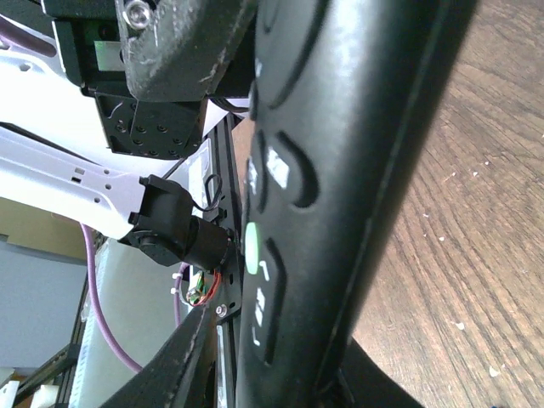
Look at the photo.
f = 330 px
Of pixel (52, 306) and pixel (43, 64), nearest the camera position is pixel (43, 64).
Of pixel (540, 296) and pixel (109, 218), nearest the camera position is pixel (540, 296).
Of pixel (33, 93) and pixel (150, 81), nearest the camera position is pixel (150, 81).
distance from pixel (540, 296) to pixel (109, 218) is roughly 14.7 inches
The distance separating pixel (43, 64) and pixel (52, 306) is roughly 103.2 inches.
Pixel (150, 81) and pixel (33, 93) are 7.3 inches apart.
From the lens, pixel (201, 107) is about 8.2 inches away.
